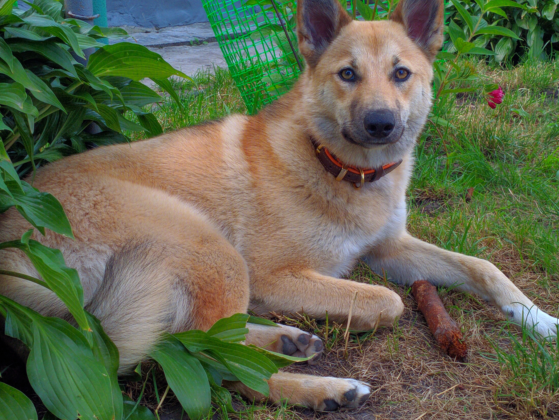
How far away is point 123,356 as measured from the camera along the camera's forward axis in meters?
1.73

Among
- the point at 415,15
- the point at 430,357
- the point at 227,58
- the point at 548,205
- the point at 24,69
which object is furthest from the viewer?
the point at 227,58

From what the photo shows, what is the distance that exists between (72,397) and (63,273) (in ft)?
1.11

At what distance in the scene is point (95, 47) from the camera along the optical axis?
2391 millimetres

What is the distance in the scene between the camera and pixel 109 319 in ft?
5.85

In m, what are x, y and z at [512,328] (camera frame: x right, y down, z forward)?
(0.98, 0.50, 2.27)

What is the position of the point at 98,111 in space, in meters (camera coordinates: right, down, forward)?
(-0.78, -0.42, 2.21)

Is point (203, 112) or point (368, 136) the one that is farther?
point (203, 112)

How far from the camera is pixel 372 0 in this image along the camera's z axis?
12.8ft

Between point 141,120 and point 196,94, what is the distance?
1721 mm

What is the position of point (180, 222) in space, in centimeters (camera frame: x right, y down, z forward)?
(-40, 5, 211)

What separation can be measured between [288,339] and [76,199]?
1.01 meters

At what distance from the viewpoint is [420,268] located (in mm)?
2598

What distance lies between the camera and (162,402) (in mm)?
1790

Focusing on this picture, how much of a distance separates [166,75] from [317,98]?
0.72 m

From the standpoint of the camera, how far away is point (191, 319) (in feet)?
6.35

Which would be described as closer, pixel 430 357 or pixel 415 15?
pixel 430 357

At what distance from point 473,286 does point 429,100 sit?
0.90 meters

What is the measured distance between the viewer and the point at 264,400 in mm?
1853

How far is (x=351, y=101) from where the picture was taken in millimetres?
2350

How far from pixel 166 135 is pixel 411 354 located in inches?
61.0

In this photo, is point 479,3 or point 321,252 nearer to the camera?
point 321,252

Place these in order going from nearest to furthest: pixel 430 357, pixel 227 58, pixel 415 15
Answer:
1. pixel 430 357
2. pixel 415 15
3. pixel 227 58
